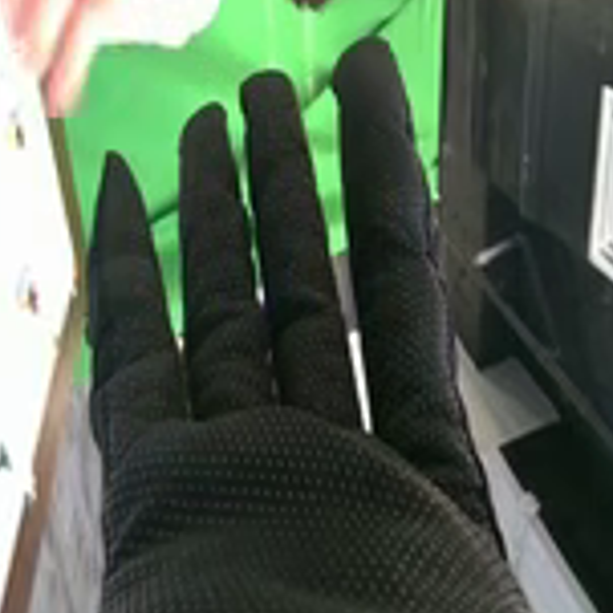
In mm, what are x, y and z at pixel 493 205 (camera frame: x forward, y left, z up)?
(2954, -1156, 362)

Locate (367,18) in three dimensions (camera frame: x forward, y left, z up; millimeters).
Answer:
(1402, -186, 501)

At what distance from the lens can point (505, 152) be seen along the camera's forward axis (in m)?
2.69

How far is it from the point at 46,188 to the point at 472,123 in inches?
111.96

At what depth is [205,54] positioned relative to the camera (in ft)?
4.39

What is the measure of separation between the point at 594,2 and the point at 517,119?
51.2cm

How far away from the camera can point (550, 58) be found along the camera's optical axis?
92.74 inches

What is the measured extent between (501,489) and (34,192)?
2995 millimetres

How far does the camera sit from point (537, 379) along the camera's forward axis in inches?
124.11

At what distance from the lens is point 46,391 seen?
0.35 metres

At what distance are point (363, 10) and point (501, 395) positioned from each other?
224.8 centimetres

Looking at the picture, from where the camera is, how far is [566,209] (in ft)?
7.83

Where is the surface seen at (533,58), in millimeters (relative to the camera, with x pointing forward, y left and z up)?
(2437, -1174, 727)

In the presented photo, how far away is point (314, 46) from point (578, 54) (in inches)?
60.00

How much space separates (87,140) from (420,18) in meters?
1.10

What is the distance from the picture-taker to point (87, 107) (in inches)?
53.99

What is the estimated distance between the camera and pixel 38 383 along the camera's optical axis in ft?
1.12

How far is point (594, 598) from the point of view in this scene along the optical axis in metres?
2.64
